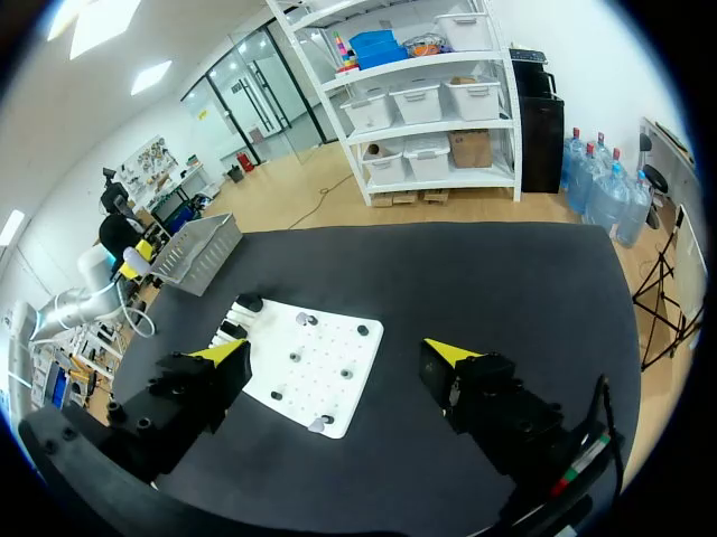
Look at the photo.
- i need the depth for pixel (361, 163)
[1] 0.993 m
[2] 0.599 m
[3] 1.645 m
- 3
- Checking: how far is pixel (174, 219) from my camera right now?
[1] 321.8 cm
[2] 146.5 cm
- 1
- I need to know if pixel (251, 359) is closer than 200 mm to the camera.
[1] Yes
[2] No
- 2
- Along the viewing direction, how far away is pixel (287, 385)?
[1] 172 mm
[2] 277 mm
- 2
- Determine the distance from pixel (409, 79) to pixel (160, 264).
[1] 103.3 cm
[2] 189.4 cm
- 2
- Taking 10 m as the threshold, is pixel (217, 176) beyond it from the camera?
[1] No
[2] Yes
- 1
